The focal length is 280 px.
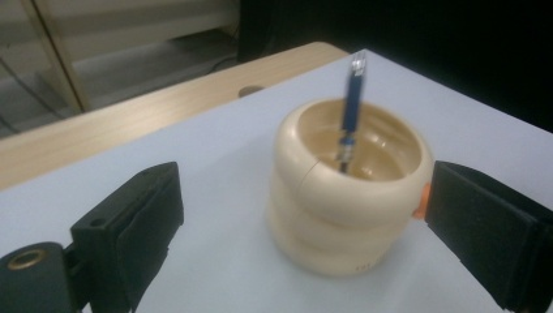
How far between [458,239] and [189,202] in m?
0.206

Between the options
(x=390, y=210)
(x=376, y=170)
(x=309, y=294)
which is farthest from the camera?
(x=376, y=170)

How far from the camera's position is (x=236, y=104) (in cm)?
35.2

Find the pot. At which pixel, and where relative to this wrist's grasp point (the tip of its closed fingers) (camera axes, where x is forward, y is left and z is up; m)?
[326,215], offset (0.047, -0.019, -0.026)

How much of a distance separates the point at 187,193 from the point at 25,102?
151.2 centimetres

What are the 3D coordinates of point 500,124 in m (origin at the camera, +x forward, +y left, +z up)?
(0.387, -0.308, 0.044)

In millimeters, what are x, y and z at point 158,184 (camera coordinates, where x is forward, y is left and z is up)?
(78, 33, -8)

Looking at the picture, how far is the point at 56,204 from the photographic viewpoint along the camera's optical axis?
227 millimetres

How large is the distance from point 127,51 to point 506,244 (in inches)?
81.07

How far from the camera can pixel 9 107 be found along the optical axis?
1.241 metres

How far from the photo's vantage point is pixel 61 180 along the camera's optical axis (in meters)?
0.243

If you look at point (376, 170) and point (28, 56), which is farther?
point (28, 56)

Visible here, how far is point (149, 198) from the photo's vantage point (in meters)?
0.073

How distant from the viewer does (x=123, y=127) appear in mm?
333

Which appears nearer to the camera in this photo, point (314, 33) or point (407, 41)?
point (407, 41)

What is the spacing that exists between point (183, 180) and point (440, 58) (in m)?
0.721

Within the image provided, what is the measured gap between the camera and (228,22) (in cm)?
168.5

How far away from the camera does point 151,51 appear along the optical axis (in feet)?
5.869
